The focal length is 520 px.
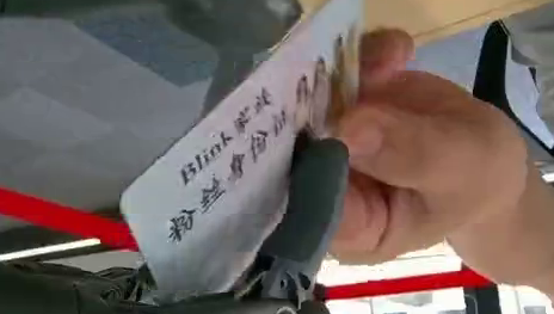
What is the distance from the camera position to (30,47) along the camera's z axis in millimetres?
1819

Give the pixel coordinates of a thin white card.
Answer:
(244, 170)

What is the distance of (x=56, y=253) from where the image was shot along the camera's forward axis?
13.513ft

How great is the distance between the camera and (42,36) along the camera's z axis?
1.757 meters

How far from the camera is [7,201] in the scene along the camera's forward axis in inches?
32.15
